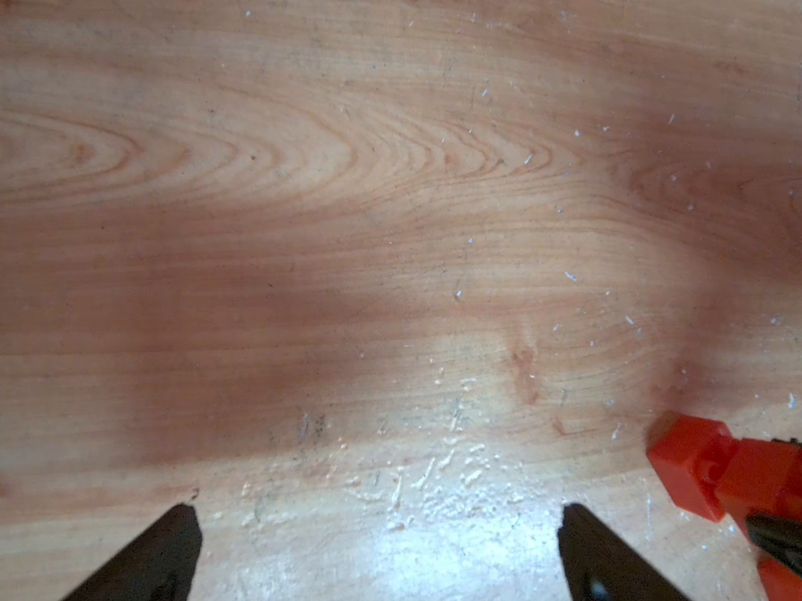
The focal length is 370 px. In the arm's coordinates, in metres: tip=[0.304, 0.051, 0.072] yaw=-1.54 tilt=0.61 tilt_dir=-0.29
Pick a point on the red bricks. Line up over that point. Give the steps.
Red bricks: pixel (730, 475)
Spot straight below the gripper: (345, 464)
Offset right in the picture ≈ 0.166 m
Offset up in the picture ≈ -0.008 m
Picture right, in the arm's axes = (cos(yaw), sin(yaw)) = (cos(-1.54), sin(-1.54)) = (0.031, -1.000)
Picture up, in the arm's axes = (-sin(yaw), cos(yaw)) = (1.000, 0.031)
Move = offset right × picture right + offset up × picture up = 0.166 × (0.031, -1.000) + (-0.008) × (1.000, 0.031) = (-0.003, -0.166) m
Target = tip + move = (0.304, 0.051) + (-0.003, -0.166) = (0.301, -0.115) m
Length of the move = √((-0.003)² + (-0.166)²) = 0.166 m
Already lined up (within 0.02 m)? 0.166 ≥ 0.02, so no
